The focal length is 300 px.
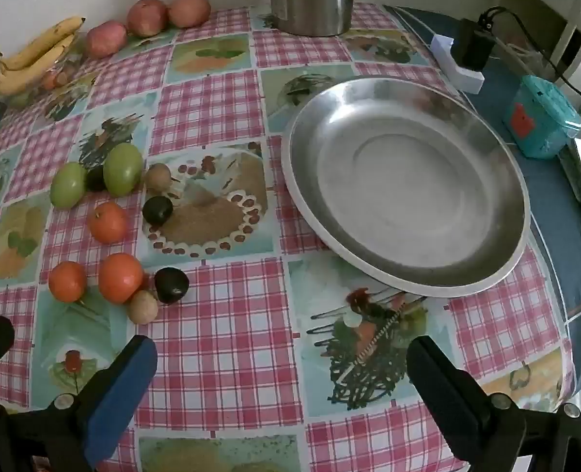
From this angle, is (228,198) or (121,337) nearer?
(121,337)

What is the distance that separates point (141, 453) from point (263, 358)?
123mm

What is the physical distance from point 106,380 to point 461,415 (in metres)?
0.10

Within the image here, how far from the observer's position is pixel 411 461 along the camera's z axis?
151mm

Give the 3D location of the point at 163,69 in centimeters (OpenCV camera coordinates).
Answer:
(-17.6, -23.8, 34.5)

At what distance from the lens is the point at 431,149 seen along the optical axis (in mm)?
278

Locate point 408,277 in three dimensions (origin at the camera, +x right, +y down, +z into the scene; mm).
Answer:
(87, 30, 206)

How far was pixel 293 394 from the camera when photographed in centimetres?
18.1

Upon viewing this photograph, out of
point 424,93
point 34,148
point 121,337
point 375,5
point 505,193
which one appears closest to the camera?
point 121,337

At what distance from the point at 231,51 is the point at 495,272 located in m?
0.41

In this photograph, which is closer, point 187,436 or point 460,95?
point 187,436

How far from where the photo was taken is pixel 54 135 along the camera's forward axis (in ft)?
1.01

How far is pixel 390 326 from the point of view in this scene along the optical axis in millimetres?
203

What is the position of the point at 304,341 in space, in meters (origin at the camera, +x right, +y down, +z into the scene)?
(0.010, 0.074, 0.199)

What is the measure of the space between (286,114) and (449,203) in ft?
0.61

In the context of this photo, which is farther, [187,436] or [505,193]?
[505,193]

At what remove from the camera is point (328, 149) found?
0.27 metres

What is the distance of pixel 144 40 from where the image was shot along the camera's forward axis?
15.94 inches

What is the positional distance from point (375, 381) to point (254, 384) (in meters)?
0.08

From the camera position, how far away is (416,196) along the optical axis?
0.25m

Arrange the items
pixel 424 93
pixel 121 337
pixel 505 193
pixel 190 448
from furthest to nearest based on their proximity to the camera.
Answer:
1. pixel 424 93
2. pixel 505 193
3. pixel 121 337
4. pixel 190 448

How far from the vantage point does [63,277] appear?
192 mm

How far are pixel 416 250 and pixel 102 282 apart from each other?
0.819ft
